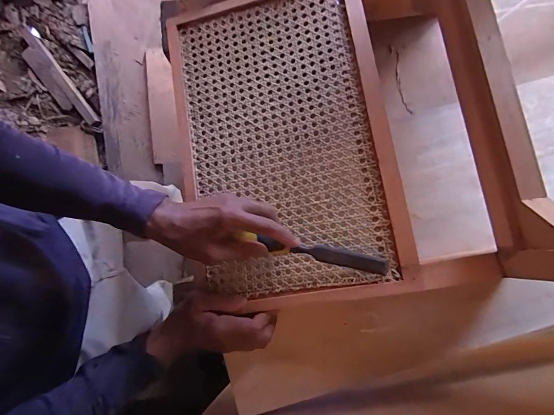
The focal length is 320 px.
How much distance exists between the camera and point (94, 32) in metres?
1.296

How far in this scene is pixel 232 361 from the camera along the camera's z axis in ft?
1.601

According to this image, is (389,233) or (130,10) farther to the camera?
(130,10)

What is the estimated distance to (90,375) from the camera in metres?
0.393

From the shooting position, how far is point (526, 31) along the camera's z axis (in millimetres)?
579

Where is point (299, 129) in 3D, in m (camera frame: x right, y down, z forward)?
(0.032, -0.113, 0.468)

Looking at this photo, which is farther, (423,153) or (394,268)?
(423,153)

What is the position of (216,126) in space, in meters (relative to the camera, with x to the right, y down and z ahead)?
(-0.093, -0.125, 0.495)

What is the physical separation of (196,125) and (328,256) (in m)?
0.285

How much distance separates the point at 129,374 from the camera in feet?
1.326

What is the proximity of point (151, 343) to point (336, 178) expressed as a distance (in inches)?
12.93

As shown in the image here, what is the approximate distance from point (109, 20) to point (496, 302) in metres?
1.581

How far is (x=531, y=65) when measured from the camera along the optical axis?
1.843ft

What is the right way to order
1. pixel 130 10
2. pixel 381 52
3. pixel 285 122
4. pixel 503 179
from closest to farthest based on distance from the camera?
pixel 503 179 < pixel 285 122 < pixel 381 52 < pixel 130 10

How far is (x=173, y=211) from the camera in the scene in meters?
0.384

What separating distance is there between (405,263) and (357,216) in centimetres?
8.5

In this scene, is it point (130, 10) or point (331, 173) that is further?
point (130, 10)

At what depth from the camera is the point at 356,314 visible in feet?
1.648

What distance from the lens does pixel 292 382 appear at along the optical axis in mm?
492

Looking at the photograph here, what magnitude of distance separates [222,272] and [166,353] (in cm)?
12.4

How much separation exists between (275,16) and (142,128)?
104.7 centimetres

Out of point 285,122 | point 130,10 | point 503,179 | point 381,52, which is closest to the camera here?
point 503,179

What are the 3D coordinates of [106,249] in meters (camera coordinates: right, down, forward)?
(-0.355, 0.088, 0.670)
